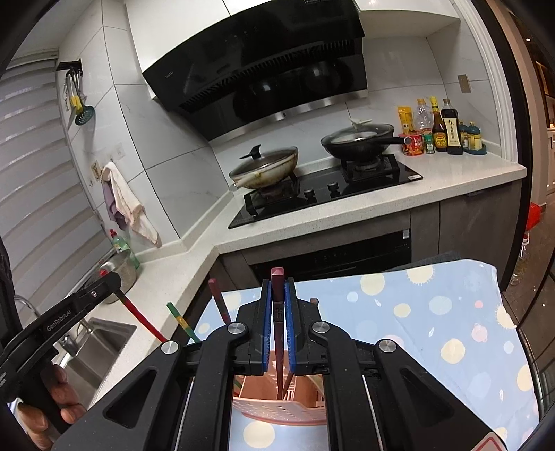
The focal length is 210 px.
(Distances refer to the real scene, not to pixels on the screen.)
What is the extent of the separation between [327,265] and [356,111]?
81.1 cm

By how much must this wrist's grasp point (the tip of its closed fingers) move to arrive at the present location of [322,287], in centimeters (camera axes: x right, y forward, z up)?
(9.3, 32.0, -8.0)

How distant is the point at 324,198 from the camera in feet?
2.440

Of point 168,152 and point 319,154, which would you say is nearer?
point 168,152

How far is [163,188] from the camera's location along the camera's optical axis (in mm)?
732

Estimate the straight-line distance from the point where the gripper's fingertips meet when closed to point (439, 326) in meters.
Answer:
0.333

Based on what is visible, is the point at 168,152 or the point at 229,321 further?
the point at 168,152

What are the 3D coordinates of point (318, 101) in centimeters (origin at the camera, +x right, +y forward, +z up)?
(19.1, 89.3, 64.3)

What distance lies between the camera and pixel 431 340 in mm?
255

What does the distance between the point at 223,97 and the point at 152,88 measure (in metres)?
0.341

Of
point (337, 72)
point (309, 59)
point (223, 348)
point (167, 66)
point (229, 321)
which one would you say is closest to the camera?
point (223, 348)

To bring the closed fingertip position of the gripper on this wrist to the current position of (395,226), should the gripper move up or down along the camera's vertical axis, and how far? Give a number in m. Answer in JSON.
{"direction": "up", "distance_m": 0.059}

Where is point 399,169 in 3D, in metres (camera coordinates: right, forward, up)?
(0.473, 0.725, 0.251)

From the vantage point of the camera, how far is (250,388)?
0.214m

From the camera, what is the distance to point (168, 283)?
0.612 metres

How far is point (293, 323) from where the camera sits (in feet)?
0.268

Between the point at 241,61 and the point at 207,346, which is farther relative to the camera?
the point at 241,61

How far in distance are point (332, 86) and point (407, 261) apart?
832 millimetres

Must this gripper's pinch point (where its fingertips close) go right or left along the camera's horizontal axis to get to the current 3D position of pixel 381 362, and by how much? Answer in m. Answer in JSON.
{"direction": "right", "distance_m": 0.032}

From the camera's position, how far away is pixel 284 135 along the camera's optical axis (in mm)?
1069

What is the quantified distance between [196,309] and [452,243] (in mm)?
907

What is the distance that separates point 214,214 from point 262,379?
2.879ft

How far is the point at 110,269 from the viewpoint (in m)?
0.712

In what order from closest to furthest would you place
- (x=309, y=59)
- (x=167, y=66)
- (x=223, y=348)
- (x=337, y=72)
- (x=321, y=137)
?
(x=223, y=348), (x=167, y=66), (x=309, y=59), (x=337, y=72), (x=321, y=137)

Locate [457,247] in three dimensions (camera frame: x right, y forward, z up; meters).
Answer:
(0.684, 0.614, -0.053)

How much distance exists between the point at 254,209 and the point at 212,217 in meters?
0.250

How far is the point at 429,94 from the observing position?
2.583 ft
